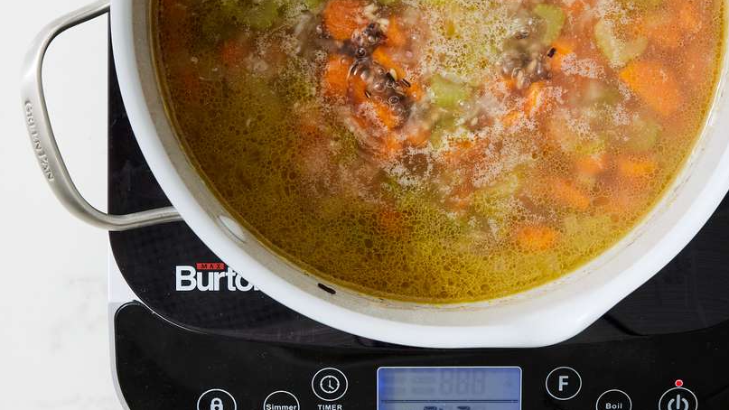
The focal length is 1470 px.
Farther one, the stainless steel pot handle @ (51, 142) or the induction cooktop @ (461, 399)? Return JSON.
=> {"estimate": "induction cooktop"}
How far back from the lens is the soup in pot, in millimeters? Return JSON.
=> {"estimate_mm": 635}
Depth estimate for the cooktop control panel, please. [millimeters] Return JSON.
=> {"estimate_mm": 685}
What's the camera depth reading for the lcd display, in millimeters? Return JSON.
=> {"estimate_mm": 685}
How much distance lies between the lcd display @ (449, 405) and the soup in pot @ (438, 16), point to point, in millimeters? Return JSON.
=> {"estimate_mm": 188}
